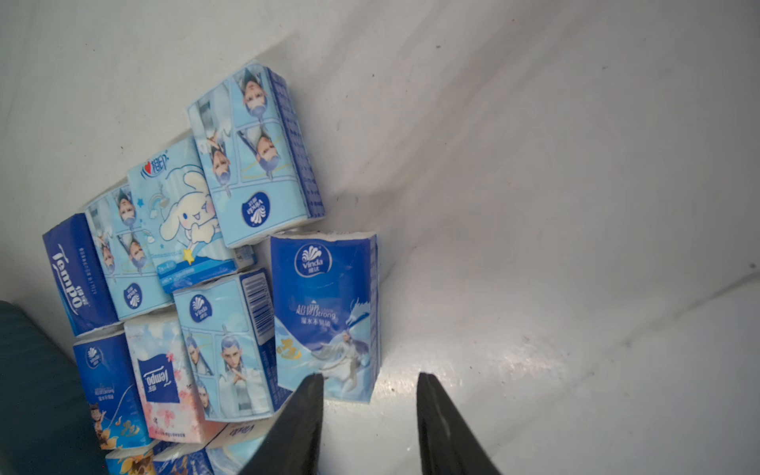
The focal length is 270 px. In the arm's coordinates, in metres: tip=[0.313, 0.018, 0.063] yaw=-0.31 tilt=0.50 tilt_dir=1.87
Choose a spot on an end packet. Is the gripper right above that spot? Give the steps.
End packet: at (328, 316)
Spot straight below the gripper: (398, 332)
Offset right in the image: about -0.022 m
Offset up in the image: about 0.018 m
Image right, in the arm's axes = (cos(yaw), sin(yaw)) = (cos(-0.31), sin(-0.31)) = (0.952, -0.305)
Image up, in the arm's axes = (-sin(yaw), cos(yaw)) = (0.305, 0.952)
Move = offset right * image right + offset up * image up = -0.022 * (0.952, -0.305) + 0.018 * (0.305, 0.952) = (-0.015, 0.024) m
Goal = tip + move = (0.313, 0.018) + (-0.015, 0.024) = (0.298, 0.042) m
Length of the move = sqrt((-0.015)^2 + 0.024^2) = 0.028 m
Lined up (within 0.02 m)? 0.028 >= 0.02, so no
